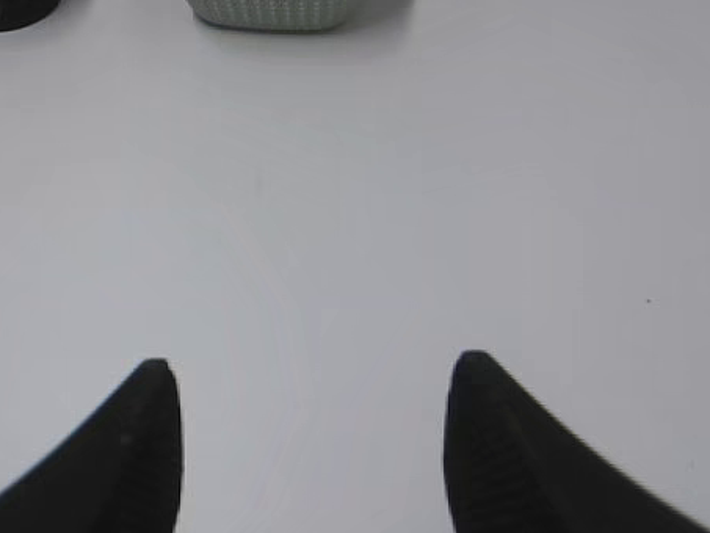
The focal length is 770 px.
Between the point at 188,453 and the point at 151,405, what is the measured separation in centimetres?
25.3

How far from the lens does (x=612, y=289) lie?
1.307 ft

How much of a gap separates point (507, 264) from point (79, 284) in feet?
0.735

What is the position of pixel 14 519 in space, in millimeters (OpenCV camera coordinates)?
(-34, 25, 76)

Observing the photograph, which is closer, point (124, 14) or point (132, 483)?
point (132, 483)

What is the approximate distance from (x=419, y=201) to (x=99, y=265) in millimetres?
178

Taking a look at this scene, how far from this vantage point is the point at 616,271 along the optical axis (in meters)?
0.405

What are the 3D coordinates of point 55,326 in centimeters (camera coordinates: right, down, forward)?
(-15.0, 3.0, 38.1)

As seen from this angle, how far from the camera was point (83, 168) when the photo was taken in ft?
1.472

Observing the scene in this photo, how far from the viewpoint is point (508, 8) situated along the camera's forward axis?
0.545 meters

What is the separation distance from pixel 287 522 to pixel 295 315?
0.340 feet

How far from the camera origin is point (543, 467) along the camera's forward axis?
0.087 m

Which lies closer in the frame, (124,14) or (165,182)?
(165,182)

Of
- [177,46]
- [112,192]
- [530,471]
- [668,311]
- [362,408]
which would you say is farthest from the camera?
[177,46]

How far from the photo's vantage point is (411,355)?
37.3 centimetres

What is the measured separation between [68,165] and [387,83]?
0.674 feet

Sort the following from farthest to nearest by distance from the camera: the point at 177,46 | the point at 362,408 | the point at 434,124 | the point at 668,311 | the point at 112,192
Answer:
the point at 177,46 → the point at 434,124 → the point at 112,192 → the point at 668,311 → the point at 362,408

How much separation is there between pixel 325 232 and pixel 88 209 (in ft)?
0.443

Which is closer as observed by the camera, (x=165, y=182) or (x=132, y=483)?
(x=132, y=483)

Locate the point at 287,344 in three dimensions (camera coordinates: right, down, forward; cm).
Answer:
(-3.3, 3.8, 37.6)

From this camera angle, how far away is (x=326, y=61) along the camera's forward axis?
0.511 metres

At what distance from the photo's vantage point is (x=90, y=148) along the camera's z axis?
45.9 cm

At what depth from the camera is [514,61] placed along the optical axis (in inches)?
20.05
